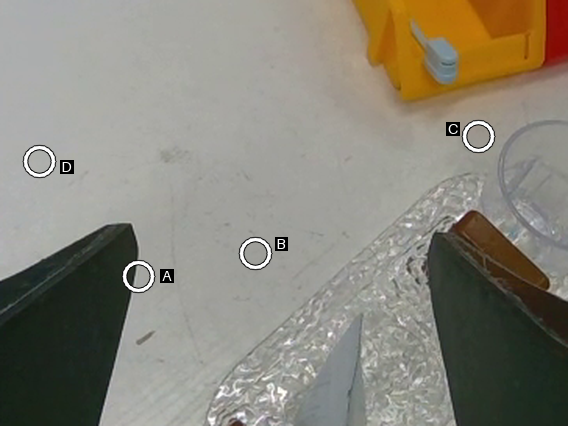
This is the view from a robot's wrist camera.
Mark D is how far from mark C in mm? My estimate is 321 mm.
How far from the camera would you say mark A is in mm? I'd estimate 403 mm.
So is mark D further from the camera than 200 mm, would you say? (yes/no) yes
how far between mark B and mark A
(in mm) roughly 77 mm
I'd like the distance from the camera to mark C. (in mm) Close to 461 mm.
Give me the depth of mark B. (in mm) It's 414 mm away.
